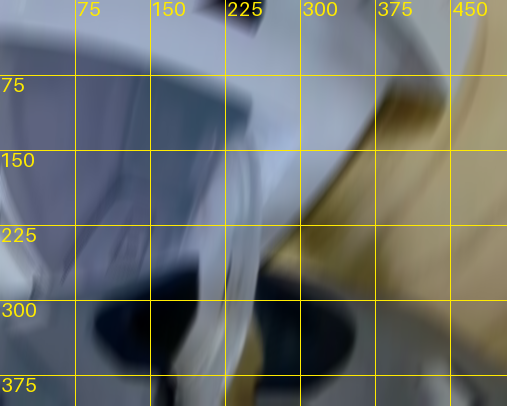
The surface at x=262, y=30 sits 4.7cm from the camera.
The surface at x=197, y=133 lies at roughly 31.7cm from the camera.
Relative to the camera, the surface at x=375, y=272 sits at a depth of 8.3cm.
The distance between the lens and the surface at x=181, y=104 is 27.4cm.
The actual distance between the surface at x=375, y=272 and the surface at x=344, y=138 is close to 7.0cm.
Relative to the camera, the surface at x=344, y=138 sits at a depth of 8.3cm.
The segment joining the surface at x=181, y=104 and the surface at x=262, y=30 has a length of 28.8cm.
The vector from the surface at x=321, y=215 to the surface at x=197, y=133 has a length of 29.0cm.
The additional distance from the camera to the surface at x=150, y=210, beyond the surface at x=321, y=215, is 23.3cm.
